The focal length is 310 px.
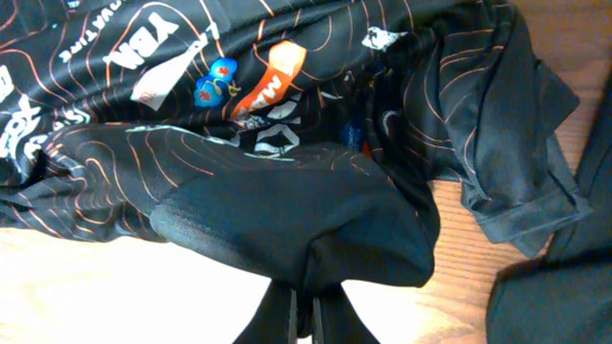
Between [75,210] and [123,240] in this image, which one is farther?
[123,240]

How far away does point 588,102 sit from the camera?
20.6 cm

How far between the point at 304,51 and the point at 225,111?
2.64 inches

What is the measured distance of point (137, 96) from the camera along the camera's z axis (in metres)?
0.211

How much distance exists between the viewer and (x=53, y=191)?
231mm

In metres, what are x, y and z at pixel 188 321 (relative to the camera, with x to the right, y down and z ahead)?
(-0.096, 0.127, 0.260)

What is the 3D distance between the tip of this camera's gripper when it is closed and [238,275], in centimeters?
17.0

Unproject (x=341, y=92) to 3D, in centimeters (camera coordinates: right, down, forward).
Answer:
(2.6, -5.2, 20.7)

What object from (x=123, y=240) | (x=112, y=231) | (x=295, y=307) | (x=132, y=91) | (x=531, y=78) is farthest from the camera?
(x=123, y=240)

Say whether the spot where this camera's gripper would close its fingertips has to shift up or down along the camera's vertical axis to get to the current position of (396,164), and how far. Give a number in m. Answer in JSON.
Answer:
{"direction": "up", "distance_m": 0.039}

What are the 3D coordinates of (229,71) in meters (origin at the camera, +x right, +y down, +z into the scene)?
(-0.048, -0.066, 0.205)

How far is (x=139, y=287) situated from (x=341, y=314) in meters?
0.253

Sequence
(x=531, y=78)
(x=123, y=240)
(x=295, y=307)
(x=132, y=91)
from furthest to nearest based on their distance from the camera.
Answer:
(x=123, y=240) → (x=132, y=91) → (x=531, y=78) → (x=295, y=307)

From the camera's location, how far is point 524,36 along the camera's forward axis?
18.2 centimetres

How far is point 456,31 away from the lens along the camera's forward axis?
7.39 inches

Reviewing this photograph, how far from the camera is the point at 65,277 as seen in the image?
265mm

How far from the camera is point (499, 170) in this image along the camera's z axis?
180 millimetres

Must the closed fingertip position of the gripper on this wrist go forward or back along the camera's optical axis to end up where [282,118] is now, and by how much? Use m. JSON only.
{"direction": "forward", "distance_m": 0.118}

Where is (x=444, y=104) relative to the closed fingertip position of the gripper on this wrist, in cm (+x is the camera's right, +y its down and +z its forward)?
(8.4, -7.4, 8.8)

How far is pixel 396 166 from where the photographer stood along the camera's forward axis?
8.17 inches

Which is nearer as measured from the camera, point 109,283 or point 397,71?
point 397,71

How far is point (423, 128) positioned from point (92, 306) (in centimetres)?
30.5

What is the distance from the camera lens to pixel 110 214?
0.223 metres

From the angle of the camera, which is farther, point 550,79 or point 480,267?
point 480,267

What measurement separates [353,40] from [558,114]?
0.140m

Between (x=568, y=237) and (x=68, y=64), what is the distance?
1.192 feet

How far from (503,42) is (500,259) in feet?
0.496
